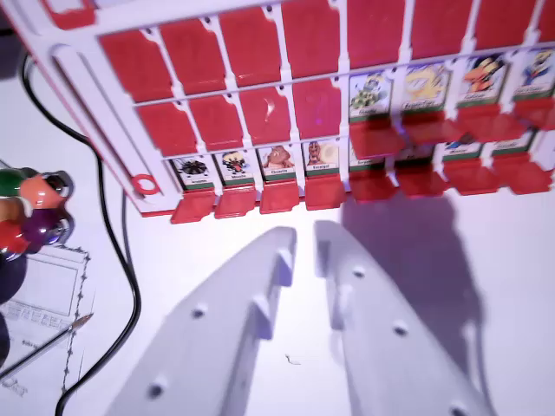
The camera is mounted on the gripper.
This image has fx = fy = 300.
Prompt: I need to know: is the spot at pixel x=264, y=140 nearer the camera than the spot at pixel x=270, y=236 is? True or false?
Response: false

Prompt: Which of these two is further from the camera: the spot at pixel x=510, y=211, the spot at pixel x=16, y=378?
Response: Farther: the spot at pixel x=16, y=378

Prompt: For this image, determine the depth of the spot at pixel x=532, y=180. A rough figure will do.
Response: Depth: 189 mm.

